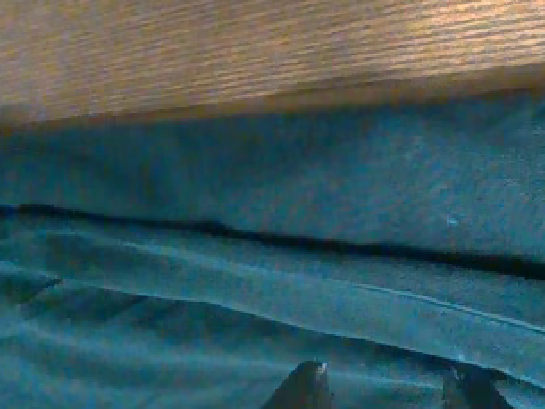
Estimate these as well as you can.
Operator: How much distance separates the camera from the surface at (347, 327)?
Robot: 19.7 centimeters
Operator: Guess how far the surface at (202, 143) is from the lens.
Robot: 21.9 centimeters
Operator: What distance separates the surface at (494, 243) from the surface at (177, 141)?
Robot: 12.1 centimeters
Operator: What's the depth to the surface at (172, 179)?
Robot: 22.6 centimeters
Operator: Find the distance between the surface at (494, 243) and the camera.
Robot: 16.5 centimeters
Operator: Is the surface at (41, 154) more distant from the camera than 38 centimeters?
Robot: no
